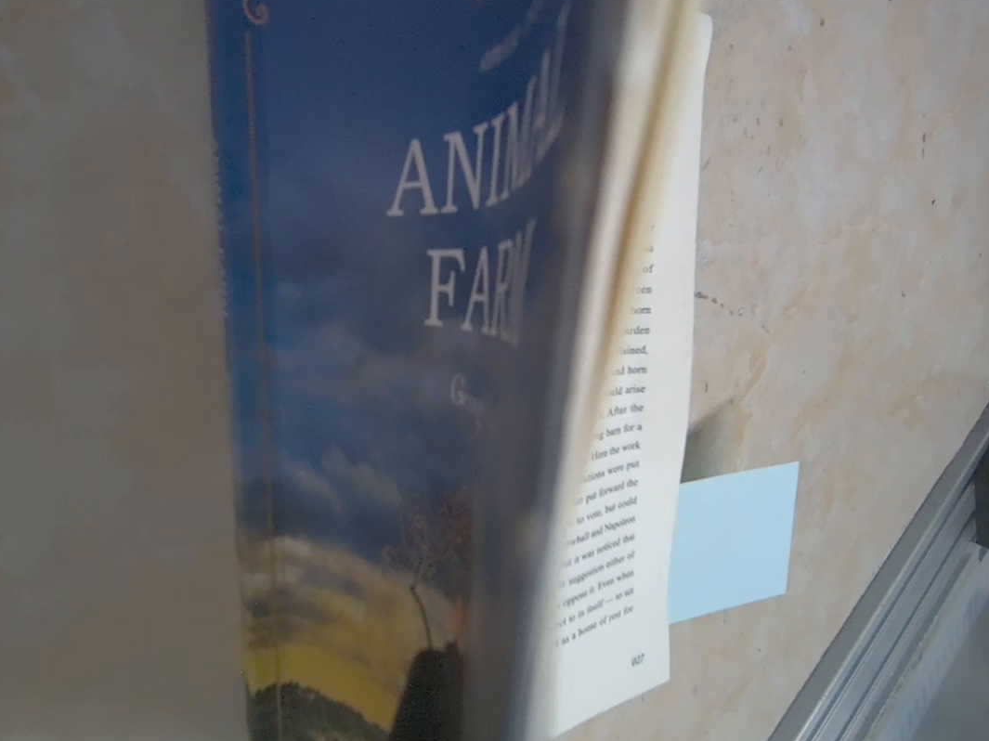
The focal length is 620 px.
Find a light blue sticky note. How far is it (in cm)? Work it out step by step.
Position in the image: (738, 509)
Edge pixels: (726, 609), (739, 472)
Span in pixels = sqrt((739 - 726)**2 + (609 - 472)**2) = 138 px
Real span ~ 5.5 cm
Depth = focal length * real span / span in pixels = 620 * 5.5 / 138 = 24.7 cm
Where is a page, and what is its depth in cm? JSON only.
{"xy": [621, 536], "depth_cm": 21.1}
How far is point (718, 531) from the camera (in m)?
0.245
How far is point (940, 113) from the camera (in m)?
0.311
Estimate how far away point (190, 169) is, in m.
0.123
